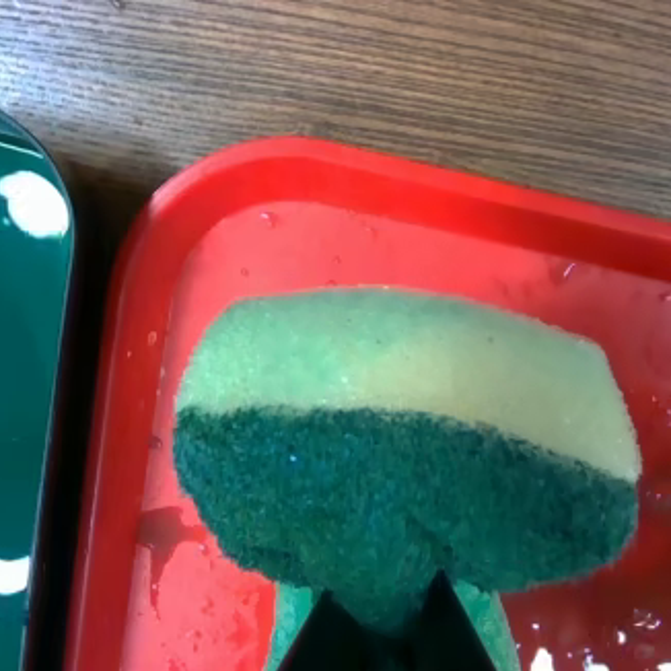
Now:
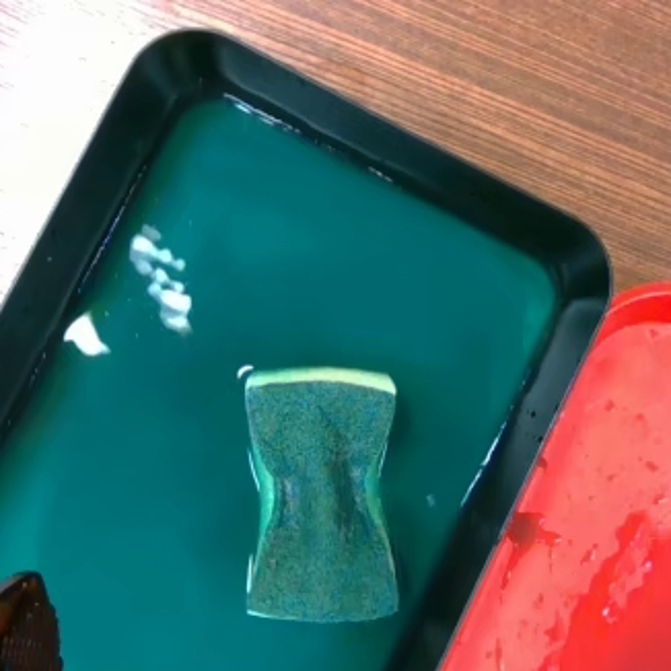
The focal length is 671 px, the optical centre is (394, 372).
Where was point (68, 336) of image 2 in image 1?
out of view
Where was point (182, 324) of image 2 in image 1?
out of view
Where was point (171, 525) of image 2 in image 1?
out of view
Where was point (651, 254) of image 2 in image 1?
[245, 84]
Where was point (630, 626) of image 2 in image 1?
hidden
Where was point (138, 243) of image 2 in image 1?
out of view
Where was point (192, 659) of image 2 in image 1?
out of view
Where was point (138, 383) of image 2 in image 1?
out of view
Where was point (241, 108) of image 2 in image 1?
out of view
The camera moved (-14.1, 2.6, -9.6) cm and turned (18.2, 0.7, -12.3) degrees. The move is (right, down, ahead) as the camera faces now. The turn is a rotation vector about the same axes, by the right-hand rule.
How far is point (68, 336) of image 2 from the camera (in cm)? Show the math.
In image 1: out of view, so can't triangulate
Estimated depth ~ 25.6 cm
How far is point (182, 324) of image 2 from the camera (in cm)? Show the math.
In image 1: out of view, so can't triangulate
Estimated depth ~ 26.1 cm
